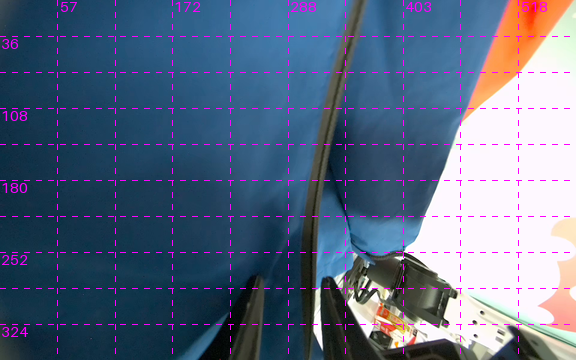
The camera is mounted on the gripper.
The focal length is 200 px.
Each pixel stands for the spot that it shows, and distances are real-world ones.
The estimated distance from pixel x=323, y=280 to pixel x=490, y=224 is 0.696 m.
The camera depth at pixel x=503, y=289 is 0.575 m.
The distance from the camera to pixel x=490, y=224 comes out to 0.544 m.
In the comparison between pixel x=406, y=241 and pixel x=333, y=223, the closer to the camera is pixel x=333, y=223.
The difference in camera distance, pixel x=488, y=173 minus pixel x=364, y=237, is 0.257 m.
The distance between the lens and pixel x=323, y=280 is 0.095 m.
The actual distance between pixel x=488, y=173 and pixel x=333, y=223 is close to 0.541 m.
